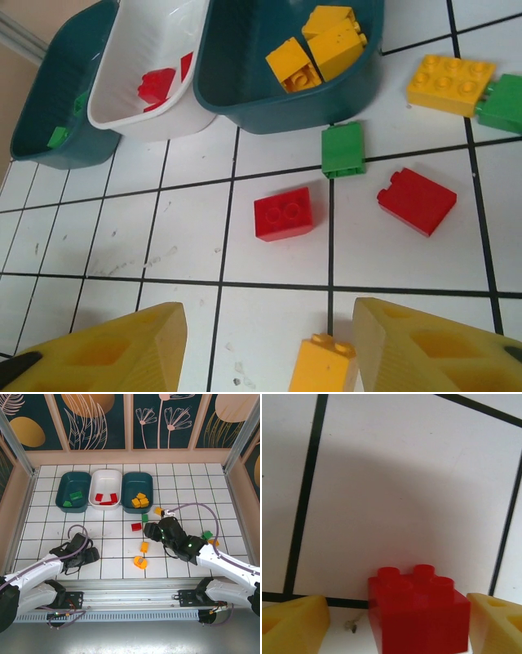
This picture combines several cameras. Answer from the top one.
- From the wrist cam's point of view, where is the yellow-orange lego at (324,364) relative to the gripper's aim, horizontally and vertically? Answer in a sentence.
- Move 0.036 m right and 0.103 m down to align with the yellow-orange lego at (324,364).
- How much approach distance remains between the fingertips and the green brick at (342,149)? Tell me briefly.
- About 0.176 m, forward only.
- Which way, and how far, should the hand shift sideways to be centered on the green brick at (342,149)? Tell me briefly.
- 0.062 m right or so.
- How much distance separates the camera from the yellow-orange lego at (324,364)? Tell me briefly.
- Somewhere near 0.193 m.
